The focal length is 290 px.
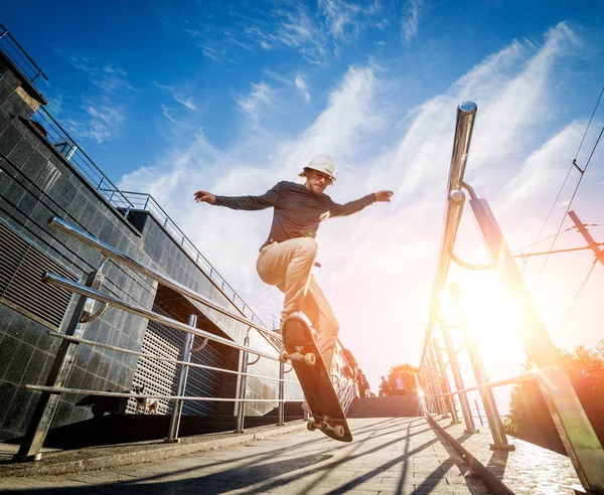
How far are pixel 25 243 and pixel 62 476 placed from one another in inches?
256

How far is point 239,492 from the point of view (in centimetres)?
151

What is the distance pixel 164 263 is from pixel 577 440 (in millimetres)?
11051

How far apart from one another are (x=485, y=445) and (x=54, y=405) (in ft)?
10.1

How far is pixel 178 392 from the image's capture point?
10.3 ft

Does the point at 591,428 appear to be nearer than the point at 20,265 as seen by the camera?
Yes

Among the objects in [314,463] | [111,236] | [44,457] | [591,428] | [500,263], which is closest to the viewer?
[591,428]

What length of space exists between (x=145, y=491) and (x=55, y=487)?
0.43 metres

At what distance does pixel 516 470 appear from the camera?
140cm

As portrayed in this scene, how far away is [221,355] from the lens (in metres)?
14.0

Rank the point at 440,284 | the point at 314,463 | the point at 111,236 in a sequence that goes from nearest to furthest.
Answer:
the point at 314,463 → the point at 440,284 → the point at 111,236

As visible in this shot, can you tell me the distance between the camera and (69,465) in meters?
1.75

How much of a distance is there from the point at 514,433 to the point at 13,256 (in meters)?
40.0

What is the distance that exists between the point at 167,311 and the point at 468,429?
10.5m

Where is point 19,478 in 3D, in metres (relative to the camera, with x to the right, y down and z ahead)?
(-1.49, 1.22, 1.54)

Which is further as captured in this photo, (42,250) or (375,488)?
(42,250)

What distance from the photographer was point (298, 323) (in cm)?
231

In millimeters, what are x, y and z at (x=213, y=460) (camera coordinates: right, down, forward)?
(-718, 1736, 2365)

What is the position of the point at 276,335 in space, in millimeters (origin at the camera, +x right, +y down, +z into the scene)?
(-288, 990, 3260)

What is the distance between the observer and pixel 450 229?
1.83m

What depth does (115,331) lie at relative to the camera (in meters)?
7.86

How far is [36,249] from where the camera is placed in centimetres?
639

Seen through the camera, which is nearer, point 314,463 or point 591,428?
point 591,428
